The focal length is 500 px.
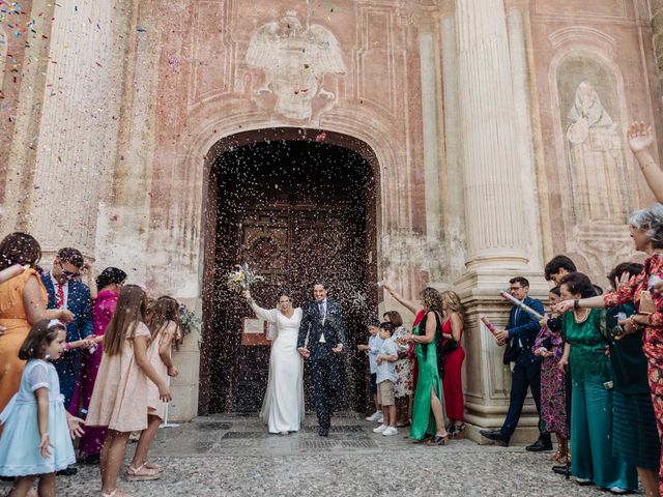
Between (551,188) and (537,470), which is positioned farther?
(551,188)

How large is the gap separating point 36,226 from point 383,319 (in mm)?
4900

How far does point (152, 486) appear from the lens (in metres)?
3.76

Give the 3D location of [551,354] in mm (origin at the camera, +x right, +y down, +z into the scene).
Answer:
(2056, 992, 4664)

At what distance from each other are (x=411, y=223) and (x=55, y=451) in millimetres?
6010

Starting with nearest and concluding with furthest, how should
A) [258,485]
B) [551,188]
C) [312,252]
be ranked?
[258,485] < [551,188] < [312,252]

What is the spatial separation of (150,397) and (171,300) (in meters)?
0.82

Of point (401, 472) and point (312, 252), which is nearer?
point (401, 472)

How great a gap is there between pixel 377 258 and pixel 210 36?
15.0 ft

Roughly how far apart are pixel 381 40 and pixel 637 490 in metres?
7.46

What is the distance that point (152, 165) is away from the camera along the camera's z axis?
25.3ft

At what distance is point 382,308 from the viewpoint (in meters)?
7.75

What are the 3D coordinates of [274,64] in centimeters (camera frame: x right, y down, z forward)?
(-95, -304, 827)

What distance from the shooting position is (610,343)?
341 cm

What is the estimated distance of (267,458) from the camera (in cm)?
467

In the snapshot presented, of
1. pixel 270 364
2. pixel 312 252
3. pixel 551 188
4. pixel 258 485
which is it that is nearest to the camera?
pixel 258 485

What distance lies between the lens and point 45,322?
311 cm

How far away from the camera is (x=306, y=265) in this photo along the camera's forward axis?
972 cm

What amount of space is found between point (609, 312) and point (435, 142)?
17.2 ft

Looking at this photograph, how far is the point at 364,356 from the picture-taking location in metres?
8.71

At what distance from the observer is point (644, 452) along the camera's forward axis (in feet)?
10.1

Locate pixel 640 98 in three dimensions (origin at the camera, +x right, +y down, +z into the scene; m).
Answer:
(5.23, -2.53, 8.45)
